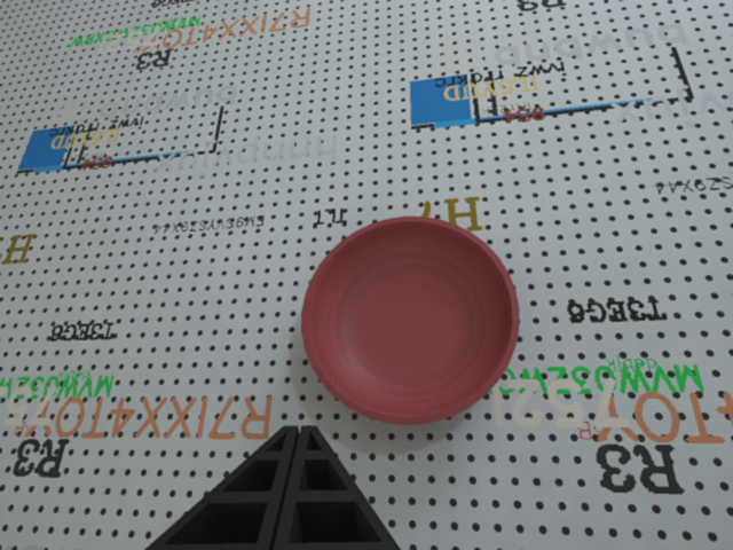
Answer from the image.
### Point <4, 148> is how far from the bowl at <410, 320> in mm?
337 mm

### Using depth, how far is point <258, 301> from point <188, 119> in mm?
154 mm

### Check whether point <406, 29> lies at a greater depth than the bowl at <410, 320>. (Y/N)
Y

